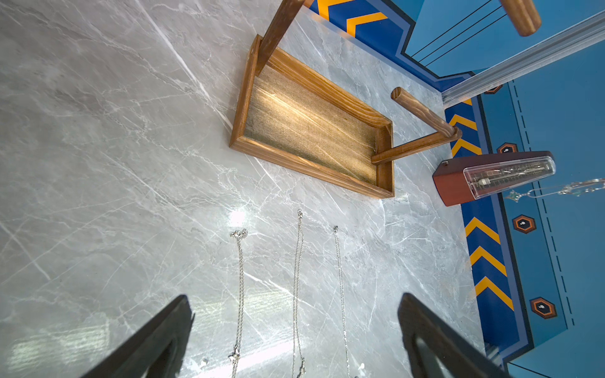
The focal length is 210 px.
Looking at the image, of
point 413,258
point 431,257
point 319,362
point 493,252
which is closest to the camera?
point 319,362

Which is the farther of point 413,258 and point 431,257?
point 431,257

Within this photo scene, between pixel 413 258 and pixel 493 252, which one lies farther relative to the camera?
pixel 493 252

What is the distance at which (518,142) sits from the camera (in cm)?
59.3

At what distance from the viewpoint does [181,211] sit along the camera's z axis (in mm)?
236

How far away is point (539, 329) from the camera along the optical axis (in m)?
0.53

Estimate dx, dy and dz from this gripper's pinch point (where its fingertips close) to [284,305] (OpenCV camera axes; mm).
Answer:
(-15, 98, 186)

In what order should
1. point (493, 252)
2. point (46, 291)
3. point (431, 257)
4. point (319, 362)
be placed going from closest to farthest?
point (46, 291) → point (319, 362) → point (431, 257) → point (493, 252)

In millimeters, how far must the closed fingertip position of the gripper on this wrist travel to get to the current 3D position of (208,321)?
189

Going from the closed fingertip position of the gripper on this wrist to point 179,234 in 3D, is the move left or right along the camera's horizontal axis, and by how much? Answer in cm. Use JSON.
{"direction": "left", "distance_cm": 12.7}

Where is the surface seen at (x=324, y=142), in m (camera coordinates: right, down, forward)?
(0.049, -0.070, 0.368)

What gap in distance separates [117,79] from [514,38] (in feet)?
2.77

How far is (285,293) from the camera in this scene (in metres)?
0.28

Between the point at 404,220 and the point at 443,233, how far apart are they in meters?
0.17

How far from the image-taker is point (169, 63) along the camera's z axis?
0.26 m

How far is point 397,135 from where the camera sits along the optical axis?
505 mm

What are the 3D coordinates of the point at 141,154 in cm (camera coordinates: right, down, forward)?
(-16.4, -3.1, 22.6)

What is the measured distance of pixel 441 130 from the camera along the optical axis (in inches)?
11.77

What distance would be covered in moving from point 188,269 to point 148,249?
0.04m

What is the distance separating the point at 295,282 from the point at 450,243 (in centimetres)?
47.5

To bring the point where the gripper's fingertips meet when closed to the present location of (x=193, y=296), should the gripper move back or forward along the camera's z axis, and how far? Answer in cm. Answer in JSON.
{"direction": "forward", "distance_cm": 13.3}

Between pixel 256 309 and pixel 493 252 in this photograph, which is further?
pixel 493 252

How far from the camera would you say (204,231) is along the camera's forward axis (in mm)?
245

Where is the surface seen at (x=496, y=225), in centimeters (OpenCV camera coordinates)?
(58.5, 11.0, 61.6)

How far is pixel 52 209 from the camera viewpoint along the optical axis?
0.603 ft

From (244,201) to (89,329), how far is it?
0.576 feet

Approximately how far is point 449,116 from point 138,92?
89.1cm
